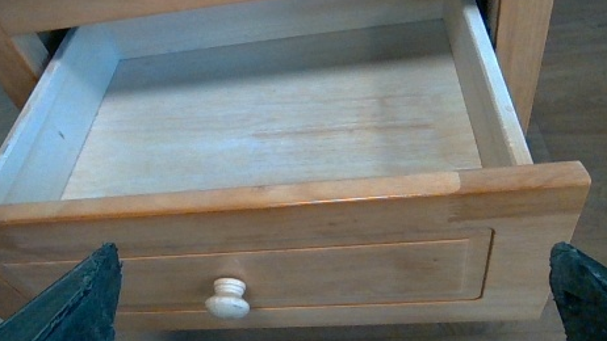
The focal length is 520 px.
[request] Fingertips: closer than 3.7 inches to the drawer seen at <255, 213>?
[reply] No
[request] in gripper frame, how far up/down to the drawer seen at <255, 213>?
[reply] Down 3.5 inches
